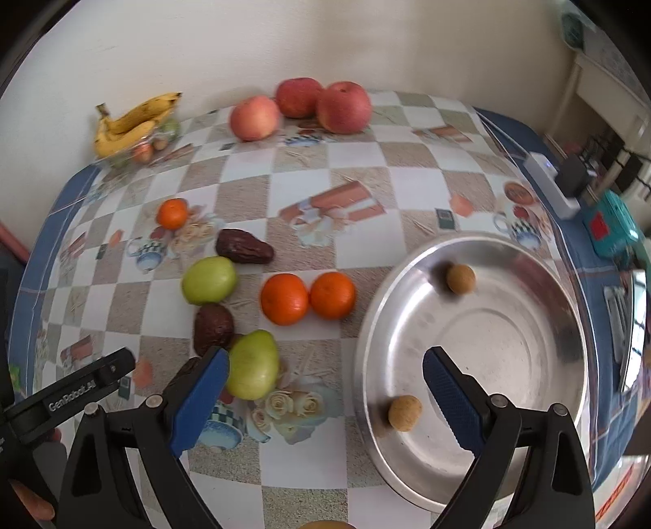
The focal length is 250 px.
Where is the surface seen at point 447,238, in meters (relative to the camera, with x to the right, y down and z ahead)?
(0.102, -0.034, 0.188)

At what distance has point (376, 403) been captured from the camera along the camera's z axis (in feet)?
0.507

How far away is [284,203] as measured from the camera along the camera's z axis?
0.819 ft

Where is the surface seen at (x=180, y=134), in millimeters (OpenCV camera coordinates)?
(-277, -282, 364)

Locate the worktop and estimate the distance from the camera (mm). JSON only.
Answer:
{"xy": [366, 162], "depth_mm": 265}

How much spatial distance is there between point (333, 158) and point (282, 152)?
0.068m

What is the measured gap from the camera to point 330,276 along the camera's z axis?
185 millimetres

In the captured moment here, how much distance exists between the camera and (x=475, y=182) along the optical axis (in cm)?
24.7

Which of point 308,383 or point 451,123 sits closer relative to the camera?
point 308,383

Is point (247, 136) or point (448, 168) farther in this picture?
point (247, 136)

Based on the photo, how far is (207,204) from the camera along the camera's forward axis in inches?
10.25

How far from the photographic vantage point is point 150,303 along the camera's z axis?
21.4cm

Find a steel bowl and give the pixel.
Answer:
(570,333)

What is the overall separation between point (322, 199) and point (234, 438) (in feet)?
0.773

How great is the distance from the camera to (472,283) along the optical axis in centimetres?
18.5

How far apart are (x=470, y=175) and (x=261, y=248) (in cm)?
26.0

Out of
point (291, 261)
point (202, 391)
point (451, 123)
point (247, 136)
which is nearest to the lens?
point (202, 391)

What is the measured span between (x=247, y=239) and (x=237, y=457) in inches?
7.29

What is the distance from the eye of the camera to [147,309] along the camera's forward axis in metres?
0.212
